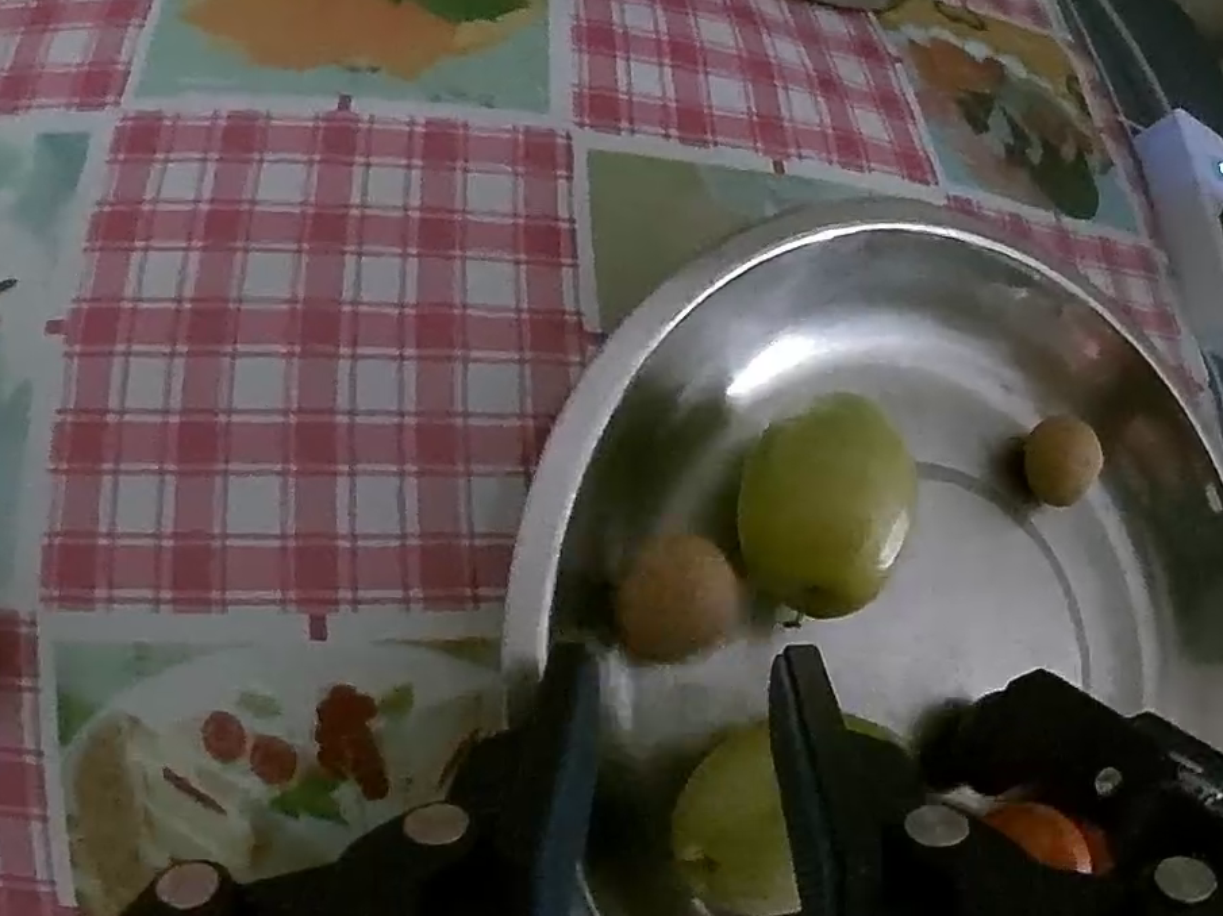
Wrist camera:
**What's the camera depth reading for the small tan fruit located at x=679, y=597? A rough figure will do.**
16 centimeters.

**Tell me the distance from the viewpoint to the plate located at x=1130, y=592. A rough figure will do.**
23 centimeters.

**Is the small tan fruit located at x=679, y=597's width under 1.1 centimeters? Answer yes or no.**
No.

